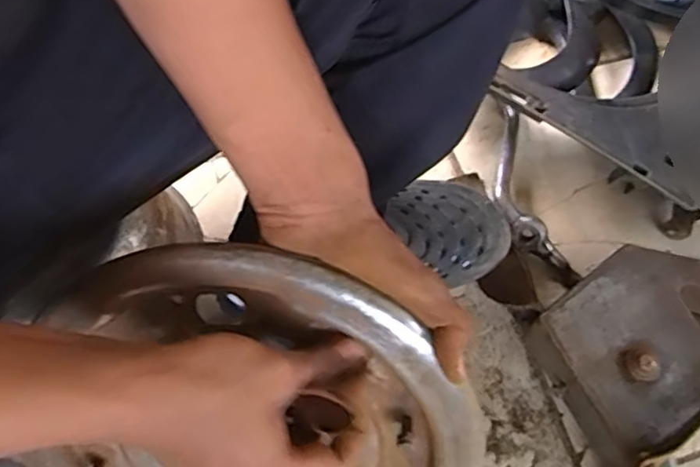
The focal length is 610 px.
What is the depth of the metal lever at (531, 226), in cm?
61.7
